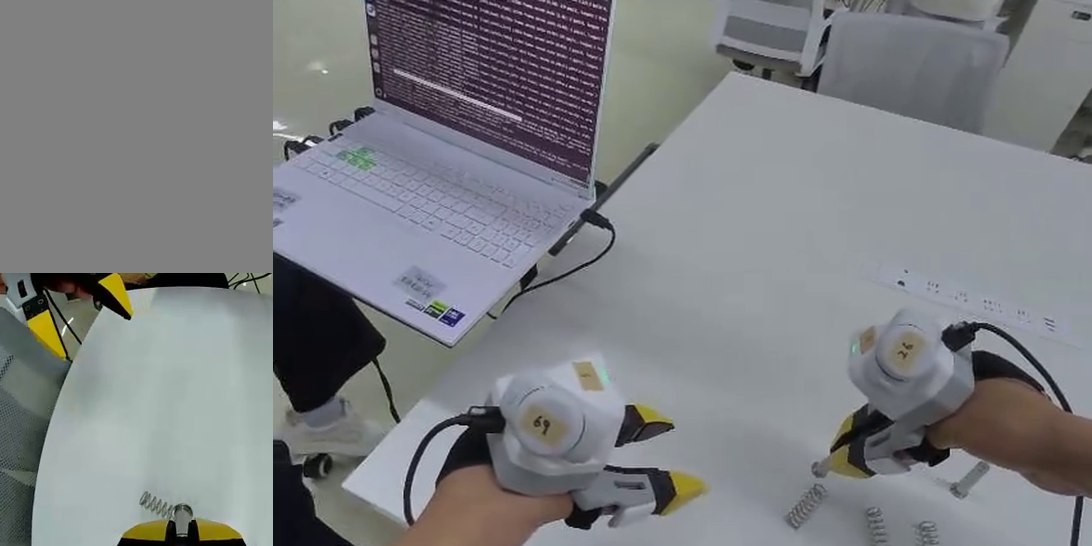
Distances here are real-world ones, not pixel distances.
How far is pixel [265, 530] located from pixel [186, 458]? Roughly is fine. Answer: Approximately 0.12 m.
How far is pixel [195, 430] located from the metal pin @ [180, 512]? Roughly is fine. Answer: Approximately 0.10 m.
How far is pixel [42, 347] located from pixel [251, 470]? Roughly is fine. Answer: Approximately 0.34 m.
How far is pixel [269, 346] located from pixel [36, 342]? Roughly is fine. Answer: Approximately 0.37 m.
Quick sanity check: the metal pin @ [180, 512] more than 0.29 m out from the camera? Answer: No.
Between pixel [265, 530] and pixel [269, 346], which is further from where the shot was taken? Answer: I'd go with pixel [269, 346].
What distance is pixel [195, 430] from the camera at? Roughly is fine. Answer: Maybe 0.21 m.
Now determine: pixel [251, 470] or pixel [36, 342], which is farther from the camera? Answer: Pixel [36, 342] is farther.
